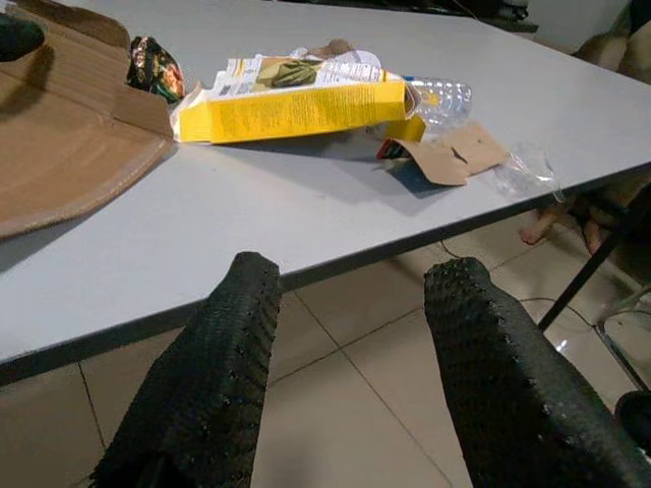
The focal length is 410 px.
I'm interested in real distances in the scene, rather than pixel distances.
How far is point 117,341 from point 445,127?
0.329 meters

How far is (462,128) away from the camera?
1.320ft

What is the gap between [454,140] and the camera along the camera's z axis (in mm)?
387

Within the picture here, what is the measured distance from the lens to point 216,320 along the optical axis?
0.071 m

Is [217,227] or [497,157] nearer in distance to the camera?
[217,227]

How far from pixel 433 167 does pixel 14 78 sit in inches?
12.19

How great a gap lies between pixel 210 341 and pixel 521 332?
0.169ft

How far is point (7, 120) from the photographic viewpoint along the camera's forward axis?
27.7 centimetres

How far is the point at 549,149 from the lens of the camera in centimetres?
44.2

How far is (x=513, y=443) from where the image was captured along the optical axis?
6.3cm

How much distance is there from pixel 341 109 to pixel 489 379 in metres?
0.261

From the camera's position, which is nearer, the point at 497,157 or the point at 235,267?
the point at 235,267

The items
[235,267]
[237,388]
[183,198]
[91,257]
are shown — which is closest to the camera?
[237,388]

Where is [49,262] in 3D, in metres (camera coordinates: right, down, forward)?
(-0.139, 0.011, 0.206)

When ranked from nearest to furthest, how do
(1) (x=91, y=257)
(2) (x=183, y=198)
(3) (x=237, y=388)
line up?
(3) (x=237, y=388) < (1) (x=91, y=257) < (2) (x=183, y=198)

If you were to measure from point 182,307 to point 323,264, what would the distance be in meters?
0.084

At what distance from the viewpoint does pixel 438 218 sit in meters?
0.305

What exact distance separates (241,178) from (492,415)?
260 millimetres

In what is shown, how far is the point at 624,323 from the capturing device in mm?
1276

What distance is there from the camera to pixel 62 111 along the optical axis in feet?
0.952

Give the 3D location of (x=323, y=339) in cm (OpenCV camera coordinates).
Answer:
(-0.7, 24.4, 101.7)

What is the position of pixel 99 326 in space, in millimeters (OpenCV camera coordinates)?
(-102, 39, 184)

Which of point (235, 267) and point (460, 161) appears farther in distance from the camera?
point (460, 161)
